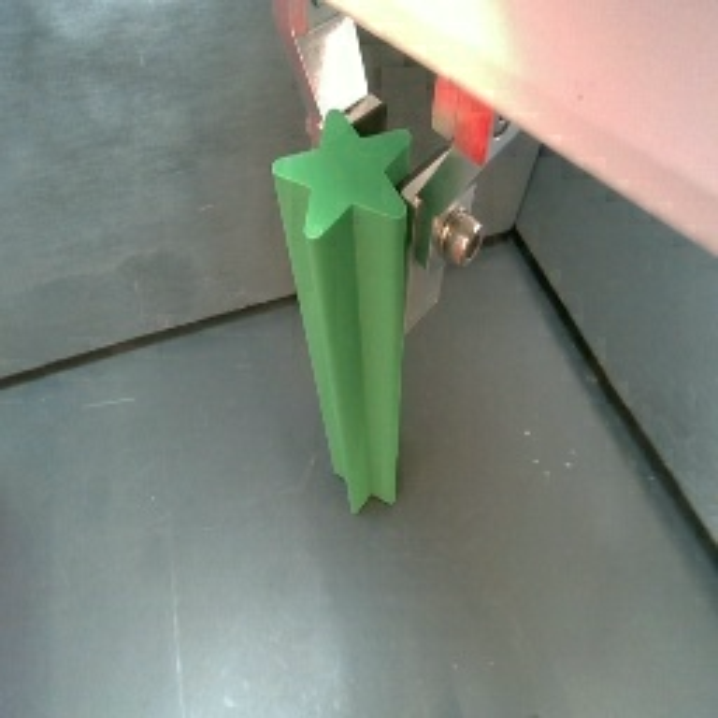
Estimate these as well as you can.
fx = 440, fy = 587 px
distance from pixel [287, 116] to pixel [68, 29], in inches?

4.9

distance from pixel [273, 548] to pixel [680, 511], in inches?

8.2

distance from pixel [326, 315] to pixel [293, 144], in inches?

6.5

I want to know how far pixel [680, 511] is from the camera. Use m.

0.223

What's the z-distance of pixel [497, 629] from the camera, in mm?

199

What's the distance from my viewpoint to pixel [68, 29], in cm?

24.1

